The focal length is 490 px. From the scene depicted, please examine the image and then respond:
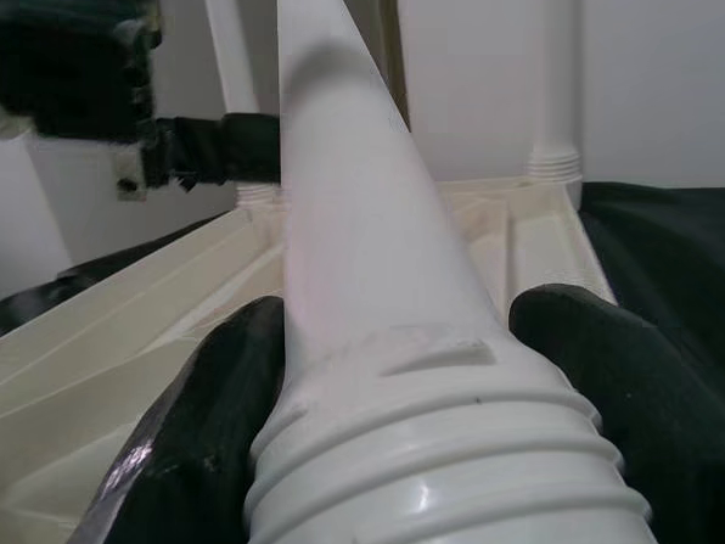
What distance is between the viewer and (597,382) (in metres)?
0.068

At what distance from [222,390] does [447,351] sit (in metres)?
0.030

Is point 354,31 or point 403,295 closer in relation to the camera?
point 403,295

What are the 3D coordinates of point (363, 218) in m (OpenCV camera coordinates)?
(0.000, -0.010, 0.087)

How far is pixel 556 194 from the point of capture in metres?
0.481

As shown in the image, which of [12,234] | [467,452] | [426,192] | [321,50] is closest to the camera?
[467,452]

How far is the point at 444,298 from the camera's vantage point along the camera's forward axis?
2.90 inches

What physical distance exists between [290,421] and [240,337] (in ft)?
0.066

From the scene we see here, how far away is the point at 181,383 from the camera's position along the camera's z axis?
2.63 inches

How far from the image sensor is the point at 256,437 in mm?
63

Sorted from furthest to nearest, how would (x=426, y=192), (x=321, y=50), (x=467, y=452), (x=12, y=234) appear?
(x=12, y=234) > (x=321, y=50) > (x=426, y=192) > (x=467, y=452)

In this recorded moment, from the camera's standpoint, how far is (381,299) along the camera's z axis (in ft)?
0.235

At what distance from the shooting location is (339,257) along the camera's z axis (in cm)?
8.1

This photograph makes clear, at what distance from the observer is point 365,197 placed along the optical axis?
0.092 meters

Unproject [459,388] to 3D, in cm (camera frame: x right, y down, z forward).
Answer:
(1.1, 1.3, 5.6)

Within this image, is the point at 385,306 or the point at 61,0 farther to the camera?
the point at 61,0

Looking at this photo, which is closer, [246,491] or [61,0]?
[246,491]

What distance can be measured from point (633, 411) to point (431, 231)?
0.137 feet

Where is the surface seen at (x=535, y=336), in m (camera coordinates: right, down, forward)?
(0.029, 0.011, 0.082)

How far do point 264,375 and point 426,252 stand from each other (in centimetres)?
3.2

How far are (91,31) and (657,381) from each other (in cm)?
12.5

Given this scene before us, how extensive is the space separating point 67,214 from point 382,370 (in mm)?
1026

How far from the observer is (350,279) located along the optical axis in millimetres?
76
